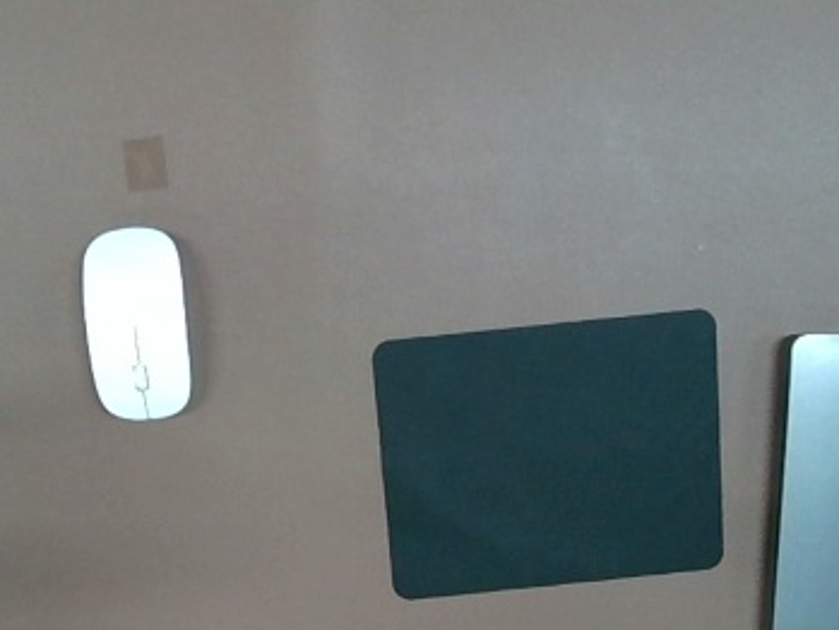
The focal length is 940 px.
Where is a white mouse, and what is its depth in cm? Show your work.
Location: (131, 268)
Edges: (128, 230), (144, 419)
Size in pixels = √((144 − 128)² + (419 − 230)²) = 190 px
Physical size ≈ 11.3 cm
Depth = focal length × physical size ÷ size in pixels = 940 × 11.3 ÷ 190 = 55.9 cm
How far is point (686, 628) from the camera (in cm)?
58.8
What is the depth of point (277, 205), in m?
0.549
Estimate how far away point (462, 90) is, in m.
0.539
